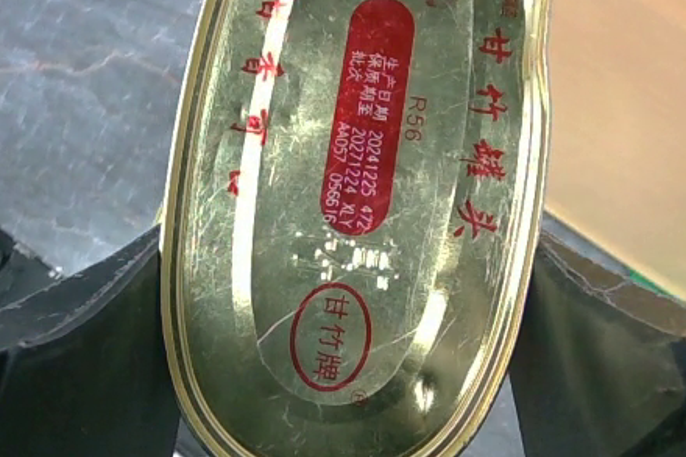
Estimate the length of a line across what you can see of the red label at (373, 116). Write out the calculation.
Physical size ≈ 1.3 cm
Edge pixels: (335, 111), (401, 121)
Size in pixels = √((401 − 335)² + (121 − 111)²) = 67 px
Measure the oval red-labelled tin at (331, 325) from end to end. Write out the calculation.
Physical size ≈ 1.9 cm
Edge pixels: (331, 283), (331, 390)
Size in pixels = 390 − 283 = 107 px
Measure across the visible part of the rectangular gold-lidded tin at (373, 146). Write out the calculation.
Physical size ≈ 7.0 cm
Edge pixels: (178, 119), (544, 170)
Size in pixels = √((544 − 178)² + (170 − 119)²) = 370 px
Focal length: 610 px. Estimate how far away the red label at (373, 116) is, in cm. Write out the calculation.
Distance from the camera = focal length × physical size ÷ size in pixels = 610 × 1.3 ÷ 67 = 11.8 cm
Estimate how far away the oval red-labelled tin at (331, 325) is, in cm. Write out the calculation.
Distance from the camera = focal length × physical size ÷ size in pixels = 610 × 1.9 ÷ 107 = 10.8 cm
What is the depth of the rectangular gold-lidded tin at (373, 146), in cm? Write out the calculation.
Distance from the camera = focal length × physical size ÷ size in pixels = 610 × 7.0 ÷ 370 = 11.5 cm
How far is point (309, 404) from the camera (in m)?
0.109
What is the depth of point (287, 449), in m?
0.106
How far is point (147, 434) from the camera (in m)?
0.105
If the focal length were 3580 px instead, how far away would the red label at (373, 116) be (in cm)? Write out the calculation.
Distance from the camera = focal length × physical size ÷ size in pixels = 3580 × 1.3 ÷ 67 = 69.5 cm
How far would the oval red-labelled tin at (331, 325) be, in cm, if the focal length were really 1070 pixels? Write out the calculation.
Distance from the camera = focal length × physical size ÷ size in pixels = 1070 × 1.9 ÷ 107 = 19.0 cm
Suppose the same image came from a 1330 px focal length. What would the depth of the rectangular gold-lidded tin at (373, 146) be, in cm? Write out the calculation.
Distance from the camera = focal length × physical size ÷ size in pixels = 1330 × 7.0 ÷ 370 = 25.2 cm
